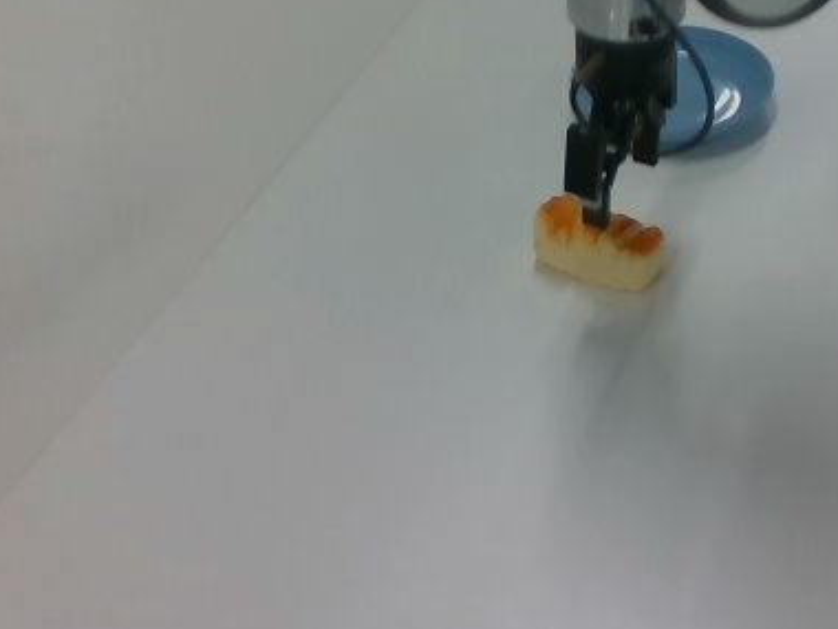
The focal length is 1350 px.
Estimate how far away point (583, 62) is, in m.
0.989
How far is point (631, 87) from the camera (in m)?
0.981
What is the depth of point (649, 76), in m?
0.978
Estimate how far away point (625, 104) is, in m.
1.007
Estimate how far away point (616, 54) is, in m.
0.964
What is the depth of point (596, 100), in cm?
99.7
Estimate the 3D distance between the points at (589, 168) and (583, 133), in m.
0.028
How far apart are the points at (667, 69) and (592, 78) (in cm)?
5.5
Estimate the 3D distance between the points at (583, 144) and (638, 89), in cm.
5.7
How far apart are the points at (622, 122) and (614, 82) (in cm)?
4.4
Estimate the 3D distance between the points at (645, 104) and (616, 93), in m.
0.057
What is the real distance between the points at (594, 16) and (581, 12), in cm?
1.2
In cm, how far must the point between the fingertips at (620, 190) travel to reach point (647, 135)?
5.1
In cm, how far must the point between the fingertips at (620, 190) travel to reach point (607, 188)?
6.9
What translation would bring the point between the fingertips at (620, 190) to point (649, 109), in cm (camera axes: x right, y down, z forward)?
1.8, -6.3, -4.5
